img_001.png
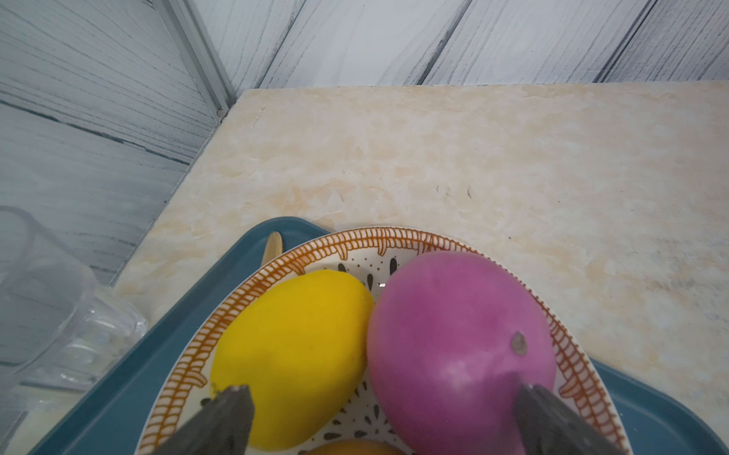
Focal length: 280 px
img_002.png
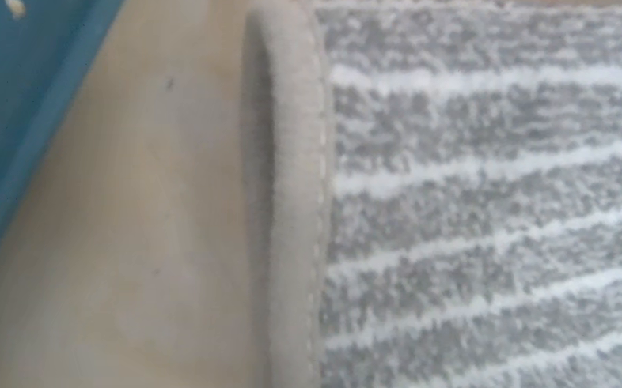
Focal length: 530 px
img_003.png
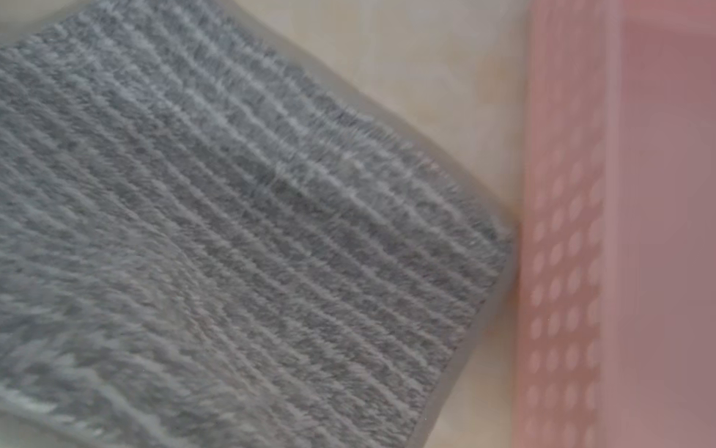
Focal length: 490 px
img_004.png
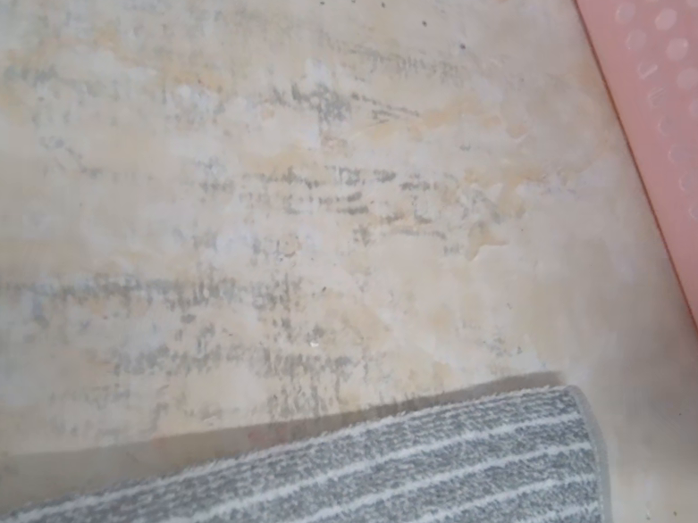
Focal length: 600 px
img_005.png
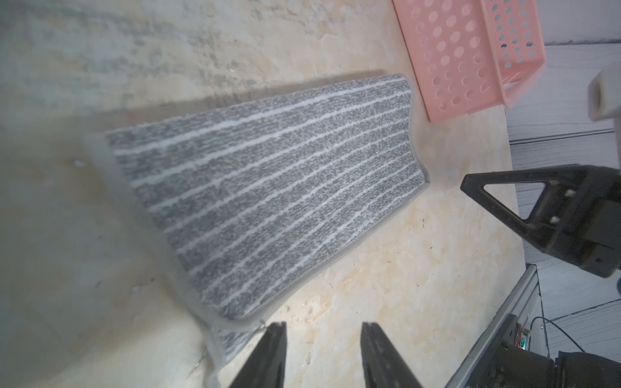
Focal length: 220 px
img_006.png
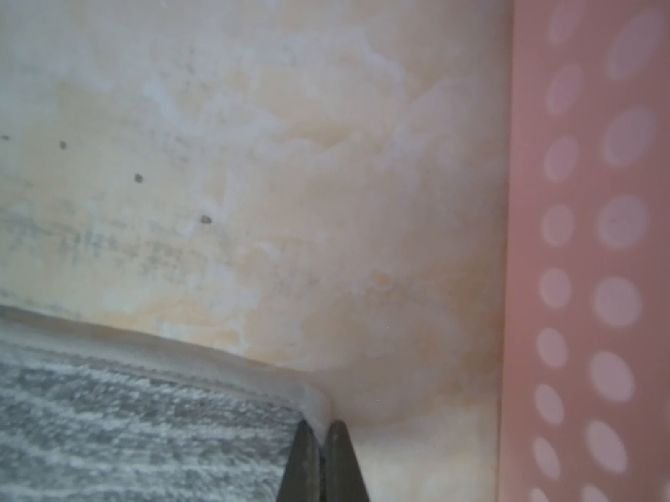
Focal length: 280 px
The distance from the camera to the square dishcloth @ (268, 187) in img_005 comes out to 0.143 m.
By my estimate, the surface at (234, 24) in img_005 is 0.150 m from the camera.
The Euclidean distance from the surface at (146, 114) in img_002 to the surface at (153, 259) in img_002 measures 0.022 m.
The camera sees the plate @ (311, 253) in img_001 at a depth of 0.176 m.
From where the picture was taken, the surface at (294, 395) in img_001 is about 0.117 m away.
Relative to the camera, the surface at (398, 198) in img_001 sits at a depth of 0.249 m.
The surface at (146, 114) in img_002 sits 0.085 m from the camera.
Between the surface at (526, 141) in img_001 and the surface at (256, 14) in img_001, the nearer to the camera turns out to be the surface at (526, 141) in img_001.
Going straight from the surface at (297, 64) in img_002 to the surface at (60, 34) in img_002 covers 0.037 m.
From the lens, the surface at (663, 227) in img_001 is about 0.213 m away.
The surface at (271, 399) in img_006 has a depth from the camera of 0.095 m.
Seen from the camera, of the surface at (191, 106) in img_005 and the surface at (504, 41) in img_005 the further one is the surface at (504, 41) in img_005.
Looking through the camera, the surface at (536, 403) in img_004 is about 0.272 m away.
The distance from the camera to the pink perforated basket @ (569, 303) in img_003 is 0.197 m.
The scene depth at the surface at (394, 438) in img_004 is 0.225 m.
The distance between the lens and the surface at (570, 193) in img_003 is 0.210 m.
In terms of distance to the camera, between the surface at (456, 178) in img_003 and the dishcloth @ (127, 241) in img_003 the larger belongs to the surface at (456, 178) in img_003.
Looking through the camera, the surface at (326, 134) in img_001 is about 0.314 m away.
